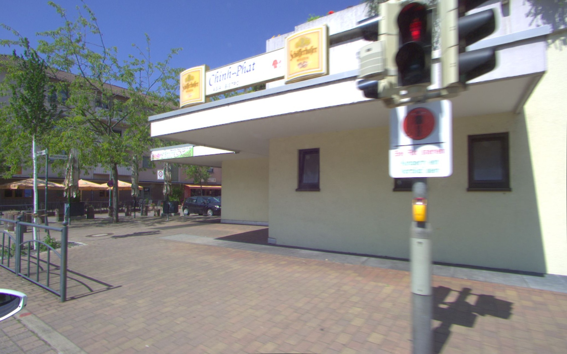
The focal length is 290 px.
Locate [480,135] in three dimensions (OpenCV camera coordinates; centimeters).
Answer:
(361, -83, 534)

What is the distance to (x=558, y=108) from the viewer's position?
4.73m

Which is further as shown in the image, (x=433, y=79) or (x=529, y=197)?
(x=529, y=197)

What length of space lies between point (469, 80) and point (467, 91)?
0.09 metres

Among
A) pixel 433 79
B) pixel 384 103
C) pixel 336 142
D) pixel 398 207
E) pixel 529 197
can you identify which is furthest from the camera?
pixel 336 142

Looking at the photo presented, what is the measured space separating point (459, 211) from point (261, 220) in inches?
298

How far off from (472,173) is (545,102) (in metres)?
1.53

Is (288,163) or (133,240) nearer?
(288,163)

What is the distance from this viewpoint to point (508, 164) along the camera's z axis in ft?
16.7

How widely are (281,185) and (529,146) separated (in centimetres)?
500

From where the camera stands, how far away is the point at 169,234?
9.16 m

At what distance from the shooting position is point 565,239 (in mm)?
4629

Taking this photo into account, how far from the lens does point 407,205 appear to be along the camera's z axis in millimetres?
5881

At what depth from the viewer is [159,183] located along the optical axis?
120 ft

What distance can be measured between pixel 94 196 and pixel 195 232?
27.1 meters

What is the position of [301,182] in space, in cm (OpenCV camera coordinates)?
(43, 0, 733)

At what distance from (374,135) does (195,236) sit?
5.91m

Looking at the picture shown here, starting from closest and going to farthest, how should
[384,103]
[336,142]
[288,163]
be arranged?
[384,103], [336,142], [288,163]

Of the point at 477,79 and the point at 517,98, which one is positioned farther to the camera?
the point at 517,98

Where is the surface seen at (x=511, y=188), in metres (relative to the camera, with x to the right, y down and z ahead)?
(3.96, 0.10, 5.05)

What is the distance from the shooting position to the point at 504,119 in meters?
5.10

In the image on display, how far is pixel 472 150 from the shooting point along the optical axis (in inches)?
212

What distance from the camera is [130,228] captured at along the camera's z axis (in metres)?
10.9
